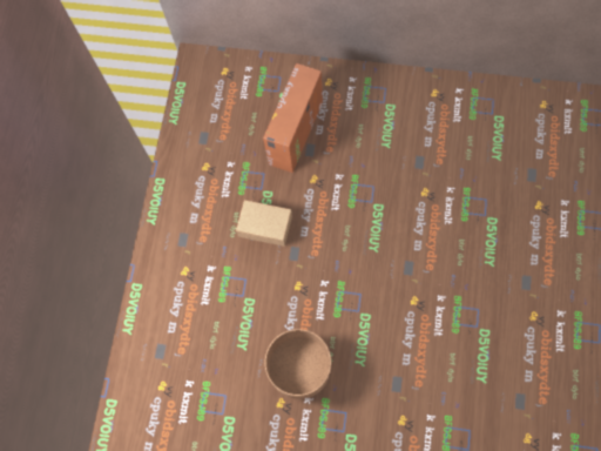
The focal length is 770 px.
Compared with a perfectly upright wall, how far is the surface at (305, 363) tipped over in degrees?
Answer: approximately 90°
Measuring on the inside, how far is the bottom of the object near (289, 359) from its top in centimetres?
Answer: approximately 5.2 cm
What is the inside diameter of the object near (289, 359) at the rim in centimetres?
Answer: approximately 9.6 cm
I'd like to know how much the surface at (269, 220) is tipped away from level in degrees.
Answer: approximately 0°
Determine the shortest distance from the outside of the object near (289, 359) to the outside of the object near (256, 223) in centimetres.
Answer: approximately 15.1 cm
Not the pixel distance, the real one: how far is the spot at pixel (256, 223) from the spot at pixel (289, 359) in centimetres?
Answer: approximately 22.4 cm
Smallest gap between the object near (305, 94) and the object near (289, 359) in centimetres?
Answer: approximately 28.0 cm
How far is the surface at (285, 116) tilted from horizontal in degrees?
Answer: approximately 0°
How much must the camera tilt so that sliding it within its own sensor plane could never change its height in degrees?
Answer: approximately 19°
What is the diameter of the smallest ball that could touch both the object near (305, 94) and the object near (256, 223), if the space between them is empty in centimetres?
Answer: approximately 7.6 cm
